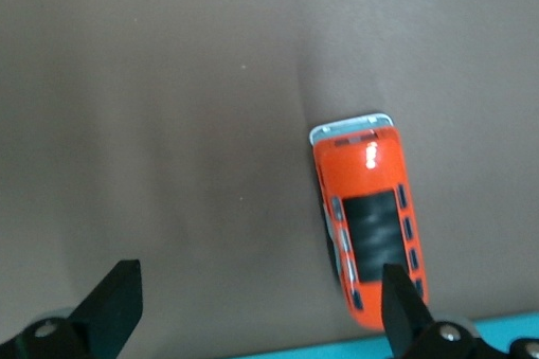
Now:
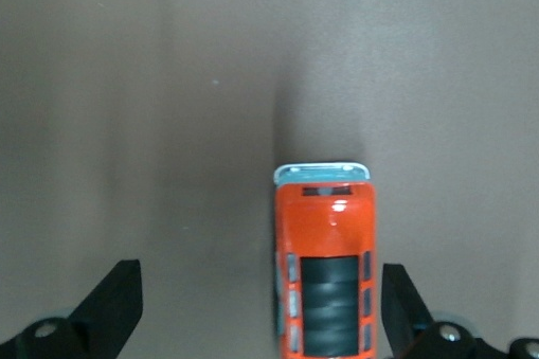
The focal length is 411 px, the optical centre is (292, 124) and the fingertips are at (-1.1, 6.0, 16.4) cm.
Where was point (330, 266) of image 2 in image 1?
[370, 201]
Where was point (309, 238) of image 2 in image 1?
[347, 181]
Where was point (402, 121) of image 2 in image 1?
[415, 69]
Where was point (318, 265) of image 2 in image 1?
[359, 202]
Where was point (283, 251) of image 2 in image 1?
[327, 198]
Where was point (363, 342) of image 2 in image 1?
[411, 263]
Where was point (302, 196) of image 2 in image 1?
[335, 147]
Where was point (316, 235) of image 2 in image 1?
[353, 178]
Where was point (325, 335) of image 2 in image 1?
[376, 260]
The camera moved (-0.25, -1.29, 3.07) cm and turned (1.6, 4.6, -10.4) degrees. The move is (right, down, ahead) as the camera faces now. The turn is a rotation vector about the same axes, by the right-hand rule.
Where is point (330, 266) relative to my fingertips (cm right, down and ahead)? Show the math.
Same point in image 1: (370, 201)
Lens distortion: small
With the camera's turn undone = (370, 201) rotated by (-1.6, -4.6, 10.4) degrees = (321, 222)
Shift in y = 222 - 266 = -44 px
Pixels from centre = 222 - 124 = 98 px
Depth = (focal length * move down - pixels from centre * move ahead) / shift = (411 * (-1.29) - 98 * 3.07) / (-44) = (-530.19 - 300.86) / (-44) = -831.05 / (-44) = 18.9 cm
Right of the camera = (x - centre x) * depth / focal length = (330 - 292) * 18.9 / 411 = 1.7 cm
Down from the camera = (y - centre y) * depth / focal length = (266 - 124) * 18.9 / 411 = 6.5 cm
From the fingertips = (right, down, depth) - fingertips = (1.7, 6.5, 18.9) - (-1.1, 6.0, 16.4) = (2.8, 0.5, 2.5) cm
Between the fingers? no
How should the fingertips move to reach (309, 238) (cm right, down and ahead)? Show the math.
Same point in image 1: (347, 181)
Lens distortion: small
With the camera's turn undone = (347, 181) rotated by (-1.6, -4.6, 10.4) degrees = (302, 198)
Shift in y = 198 - 238 = -40 px
Pixels from centre = 198 - 124 = 74 px
Depth = (focal length * move down - pixels from centre * move ahead) / shift = (411 * (-1.29) - 74 * 3.07) / (-40) = (-530.19 - 227.18) / (-40) = -757.37 / (-40) = 18.9 cm
Right of the camera = (x - centre x) * depth / focal length = (309 - 292) * 18.9 / 411 = 0.8 cm
Down from the camera = (y - centre y) * depth / focal length = (238 - 124) * 18.9 / 411 = 5.2 cm
From the fingertips = (right, down, depth) - fingertips = (0.8, 5.2, 18.9) - (-1.1, 6.0, 16.4) = (1.9, -0.8, 2.5) cm
Between the fingers? no
